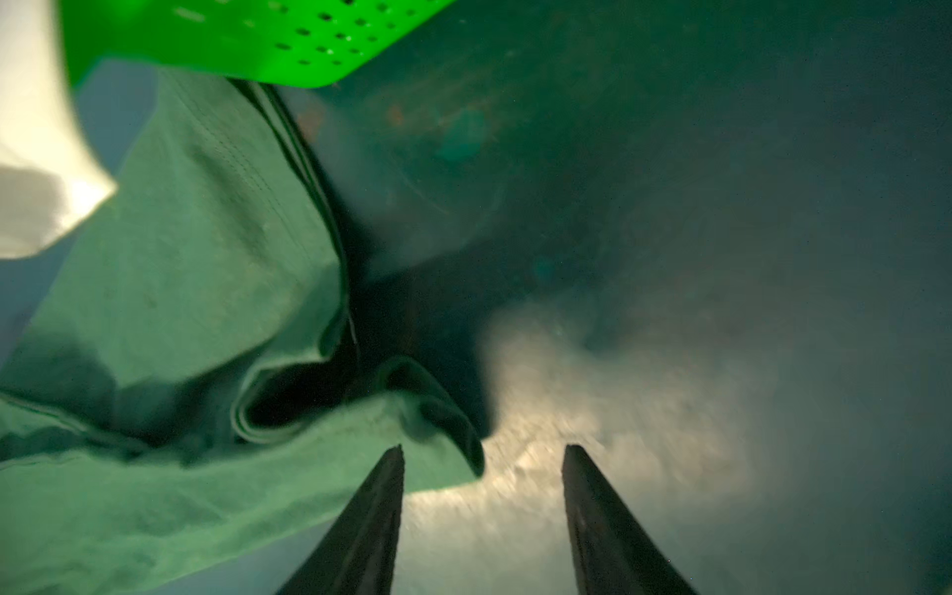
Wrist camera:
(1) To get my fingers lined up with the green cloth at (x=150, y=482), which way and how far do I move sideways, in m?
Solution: 0.168 m to the left.
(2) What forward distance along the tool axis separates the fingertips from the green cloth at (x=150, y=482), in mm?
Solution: 50 mm in the pointing direction.
